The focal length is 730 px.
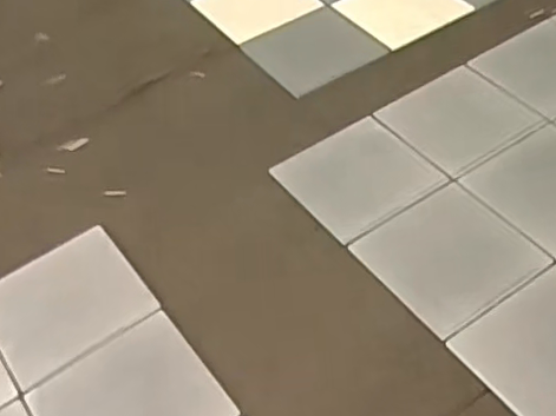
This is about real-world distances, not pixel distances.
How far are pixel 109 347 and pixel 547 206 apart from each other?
1014 millimetres

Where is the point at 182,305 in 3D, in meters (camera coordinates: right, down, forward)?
(-0.205, 0.212, 1.582)

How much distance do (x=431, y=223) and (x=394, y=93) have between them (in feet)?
1.544

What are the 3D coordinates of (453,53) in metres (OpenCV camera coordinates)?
(0.500, -0.439, 2.057)

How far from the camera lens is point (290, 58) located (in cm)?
211.1

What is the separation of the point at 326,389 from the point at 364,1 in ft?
4.467

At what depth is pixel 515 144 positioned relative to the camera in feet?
5.638

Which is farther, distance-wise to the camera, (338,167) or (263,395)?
(338,167)

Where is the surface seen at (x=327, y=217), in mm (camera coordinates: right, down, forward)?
(115, 22, 1671)

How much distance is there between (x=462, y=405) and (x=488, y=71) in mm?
997

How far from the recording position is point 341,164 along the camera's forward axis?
5.777 ft

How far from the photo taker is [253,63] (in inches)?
83.44

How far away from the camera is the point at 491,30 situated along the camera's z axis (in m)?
2.109

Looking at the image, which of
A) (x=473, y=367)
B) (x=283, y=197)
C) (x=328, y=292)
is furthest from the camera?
(x=283, y=197)

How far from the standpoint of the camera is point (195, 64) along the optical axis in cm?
214.2

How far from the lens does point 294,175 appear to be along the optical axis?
5.796 ft

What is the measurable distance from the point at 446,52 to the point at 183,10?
0.849 metres

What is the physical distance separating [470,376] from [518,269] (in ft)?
0.913

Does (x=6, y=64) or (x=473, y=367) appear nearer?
(x=473, y=367)

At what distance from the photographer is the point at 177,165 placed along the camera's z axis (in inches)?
72.78

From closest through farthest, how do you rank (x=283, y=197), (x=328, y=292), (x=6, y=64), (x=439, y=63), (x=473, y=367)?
1. (x=473, y=367)
2. (x=328, y=292)
3. (x=283, y=197)
4. (x=439, y=63)
5. (x=6, y=64)

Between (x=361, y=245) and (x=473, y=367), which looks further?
(x=361, y=245)

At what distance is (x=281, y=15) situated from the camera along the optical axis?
2.283 metres
